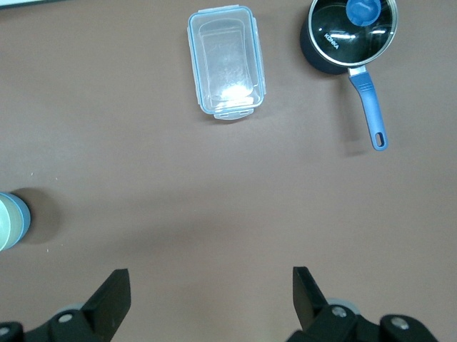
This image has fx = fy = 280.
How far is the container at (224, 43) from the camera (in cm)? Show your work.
Actual size ≈ 14.2 cm
Edges: (193, 68), (261, 58)
Size in pixels = √((261 - 193)² + (68 - 58)²) = 69 px
Depth = focal length × actual size / size in pixels = 280 × 14.2 / 69 = 57.6 cm
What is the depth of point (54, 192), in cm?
64.5
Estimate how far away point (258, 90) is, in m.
0.575
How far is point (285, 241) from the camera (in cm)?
65.0
